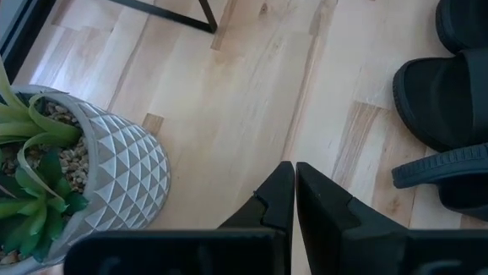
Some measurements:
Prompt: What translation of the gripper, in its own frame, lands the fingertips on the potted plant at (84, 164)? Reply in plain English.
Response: The hand-frame displacement from the fingertips to the potted plant at (84, 164) is 13.6 cm left, 3.2 cm down and 6.7 cm forward.

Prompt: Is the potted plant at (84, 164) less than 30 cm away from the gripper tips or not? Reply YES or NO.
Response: YES

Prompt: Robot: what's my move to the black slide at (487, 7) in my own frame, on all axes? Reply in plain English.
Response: The move is 21.6 cm right, 7.5 cm up and 21.0 cm forward.

